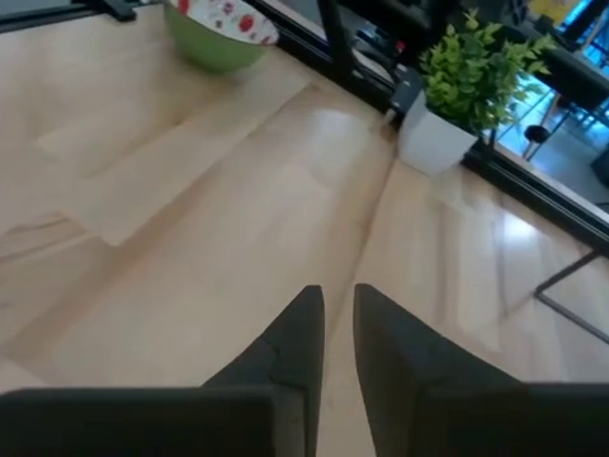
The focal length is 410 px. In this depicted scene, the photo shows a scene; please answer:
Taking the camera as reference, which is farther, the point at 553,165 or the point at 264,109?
the point at 553,165

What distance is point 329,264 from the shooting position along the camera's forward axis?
305 millimetres

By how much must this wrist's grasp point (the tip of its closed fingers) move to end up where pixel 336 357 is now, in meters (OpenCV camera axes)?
(0.010, 0.059, 0.142)

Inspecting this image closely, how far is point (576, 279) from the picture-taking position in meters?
0.474

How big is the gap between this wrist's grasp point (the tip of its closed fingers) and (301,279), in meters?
0.174

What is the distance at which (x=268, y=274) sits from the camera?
0.272 meters

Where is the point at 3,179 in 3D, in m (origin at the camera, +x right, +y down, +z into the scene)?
(-0.171, -0.028, 0.231)

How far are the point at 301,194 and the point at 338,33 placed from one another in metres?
0.296

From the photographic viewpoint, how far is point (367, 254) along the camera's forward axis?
13.14 inches

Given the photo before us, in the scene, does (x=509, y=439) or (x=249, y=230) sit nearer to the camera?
(x=509, y=439)

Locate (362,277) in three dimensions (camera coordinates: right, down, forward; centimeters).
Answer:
(4.4, 3.7, 31.2)

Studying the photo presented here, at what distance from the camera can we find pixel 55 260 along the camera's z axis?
8.36 inches

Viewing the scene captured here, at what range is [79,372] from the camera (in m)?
0.182

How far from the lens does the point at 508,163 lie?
0.581 m

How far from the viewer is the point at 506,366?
0.316m

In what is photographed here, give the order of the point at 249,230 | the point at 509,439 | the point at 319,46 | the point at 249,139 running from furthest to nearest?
the point at 319,46 > the point at 249,139 > the point at 249,230 > the point at 509,439

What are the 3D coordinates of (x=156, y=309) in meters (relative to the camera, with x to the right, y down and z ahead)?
(-0.079, 0.043, 0.220)

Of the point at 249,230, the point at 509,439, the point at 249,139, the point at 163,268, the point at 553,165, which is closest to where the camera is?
the point at 509,439

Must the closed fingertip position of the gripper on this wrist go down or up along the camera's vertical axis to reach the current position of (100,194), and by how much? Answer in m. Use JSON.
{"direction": "up", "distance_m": 0.041}

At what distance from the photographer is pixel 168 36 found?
0.438m

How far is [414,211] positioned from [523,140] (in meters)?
0.917

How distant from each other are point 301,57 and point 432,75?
0.201 metres

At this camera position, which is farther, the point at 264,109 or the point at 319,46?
the point at 319,46

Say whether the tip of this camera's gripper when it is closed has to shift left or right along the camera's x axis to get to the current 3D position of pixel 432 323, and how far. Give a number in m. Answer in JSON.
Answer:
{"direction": "right", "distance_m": 0.087}

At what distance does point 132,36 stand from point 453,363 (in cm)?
44.3

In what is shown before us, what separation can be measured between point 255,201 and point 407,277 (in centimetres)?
13.8

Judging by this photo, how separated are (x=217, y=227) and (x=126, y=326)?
0.095 m
